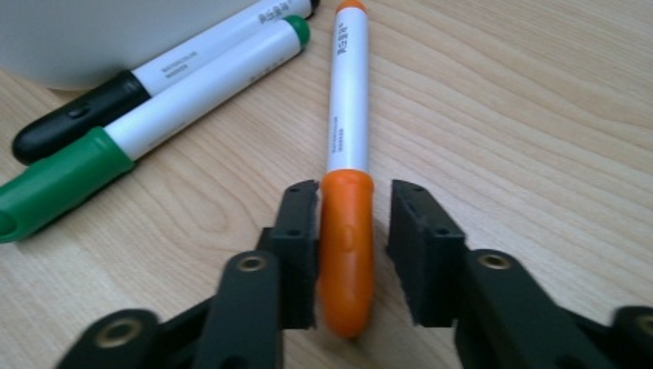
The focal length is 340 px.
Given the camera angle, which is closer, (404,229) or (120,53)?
(404,229)

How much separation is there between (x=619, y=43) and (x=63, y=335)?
0.244 m

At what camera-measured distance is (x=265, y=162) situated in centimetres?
12.4

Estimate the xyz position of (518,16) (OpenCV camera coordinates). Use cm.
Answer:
(9.3, -8.2, 16.0)

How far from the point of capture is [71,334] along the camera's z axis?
97 millimetres

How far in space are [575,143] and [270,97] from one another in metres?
0.121

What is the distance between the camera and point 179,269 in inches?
4.18

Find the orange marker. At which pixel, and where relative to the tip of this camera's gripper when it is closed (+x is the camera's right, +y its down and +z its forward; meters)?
(347, 191), offset (-0.003, -0.005, -0.025)

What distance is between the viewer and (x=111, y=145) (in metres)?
0.110

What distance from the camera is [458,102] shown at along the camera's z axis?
0.137 meters

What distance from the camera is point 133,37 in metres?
0.118

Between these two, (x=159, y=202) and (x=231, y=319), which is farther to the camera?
(x=159, y=202)

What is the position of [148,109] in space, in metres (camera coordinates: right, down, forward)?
(-0.062, -0.026, 0.116)

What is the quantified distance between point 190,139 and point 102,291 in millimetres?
59

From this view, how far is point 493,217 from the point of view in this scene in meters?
0.115

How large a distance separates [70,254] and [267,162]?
7.1 centimetres

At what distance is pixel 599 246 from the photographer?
0.363 ft
